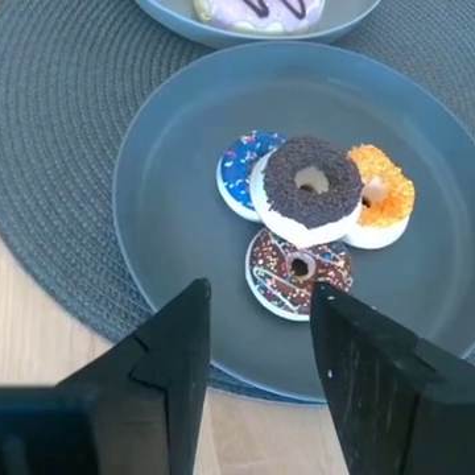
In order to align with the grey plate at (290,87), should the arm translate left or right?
right
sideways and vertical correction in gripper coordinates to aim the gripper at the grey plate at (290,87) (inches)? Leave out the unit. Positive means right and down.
1.2, -2.0
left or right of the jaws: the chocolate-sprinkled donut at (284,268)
right
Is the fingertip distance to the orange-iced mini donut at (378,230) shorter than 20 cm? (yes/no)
yes
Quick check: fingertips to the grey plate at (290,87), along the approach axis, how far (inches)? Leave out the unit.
7.0
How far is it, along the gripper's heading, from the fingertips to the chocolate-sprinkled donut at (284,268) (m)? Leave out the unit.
0.080
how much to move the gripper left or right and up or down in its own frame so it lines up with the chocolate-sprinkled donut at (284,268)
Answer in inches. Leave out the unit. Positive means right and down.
0.7, 1.0
